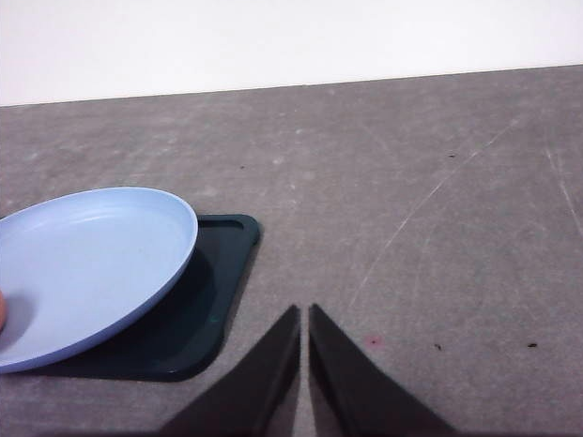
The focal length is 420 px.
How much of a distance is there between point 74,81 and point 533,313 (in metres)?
0.769

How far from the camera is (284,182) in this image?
43.7 cm

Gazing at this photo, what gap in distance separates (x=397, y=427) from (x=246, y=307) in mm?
235

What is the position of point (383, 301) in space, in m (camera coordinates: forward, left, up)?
(0.284, -0.062, -0.056)

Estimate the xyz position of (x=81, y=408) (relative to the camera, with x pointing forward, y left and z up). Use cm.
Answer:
(24.3, 11.8, -10.7)

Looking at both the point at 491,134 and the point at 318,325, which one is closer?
the point at 318,325

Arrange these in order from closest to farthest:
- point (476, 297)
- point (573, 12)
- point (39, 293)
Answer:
point (476, 297) < point (39, 293) < point (573, 12)

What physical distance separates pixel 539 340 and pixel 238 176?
31.5 centimetres

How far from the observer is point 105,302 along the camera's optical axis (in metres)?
0.303

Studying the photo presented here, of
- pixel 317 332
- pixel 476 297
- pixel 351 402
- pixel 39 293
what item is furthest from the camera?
pixel 39 293

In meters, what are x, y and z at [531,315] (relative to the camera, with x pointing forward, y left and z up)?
(0.261, -0.149, -0.060)

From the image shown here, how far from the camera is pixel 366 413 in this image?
0.070 metres

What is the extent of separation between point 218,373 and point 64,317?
12.1cm

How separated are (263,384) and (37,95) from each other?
85.4 cm

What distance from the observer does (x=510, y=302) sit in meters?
0.272

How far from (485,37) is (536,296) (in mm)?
504

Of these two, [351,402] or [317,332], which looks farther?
[317,332]

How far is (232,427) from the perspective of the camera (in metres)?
0.067

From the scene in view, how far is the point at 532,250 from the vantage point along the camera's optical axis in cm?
31.0

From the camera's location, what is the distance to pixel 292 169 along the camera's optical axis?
0.460 meters

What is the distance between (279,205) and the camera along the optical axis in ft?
1.310

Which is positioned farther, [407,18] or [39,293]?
[407,18]

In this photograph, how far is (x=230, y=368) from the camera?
25.5cm
